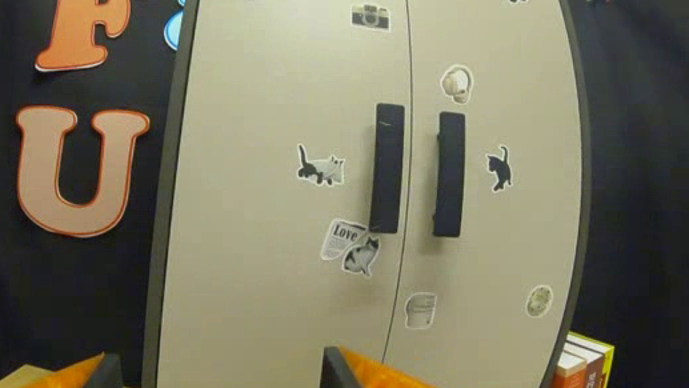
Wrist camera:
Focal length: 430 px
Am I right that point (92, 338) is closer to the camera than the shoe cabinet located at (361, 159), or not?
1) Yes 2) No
2
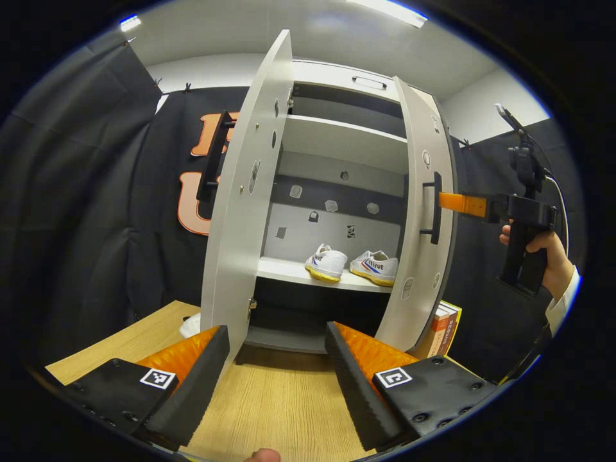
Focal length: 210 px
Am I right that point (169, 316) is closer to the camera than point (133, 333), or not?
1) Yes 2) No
2
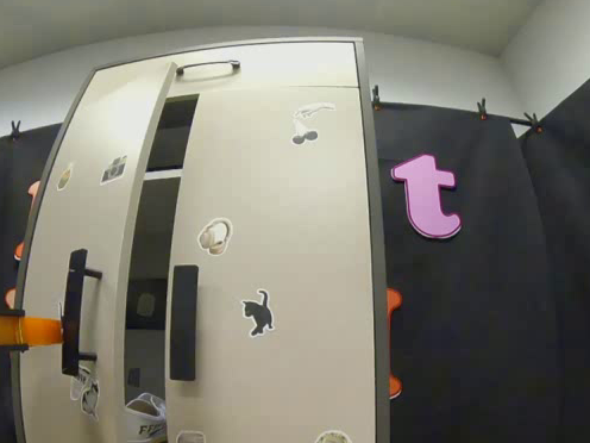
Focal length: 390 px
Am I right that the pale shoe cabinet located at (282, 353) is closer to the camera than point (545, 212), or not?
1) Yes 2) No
1
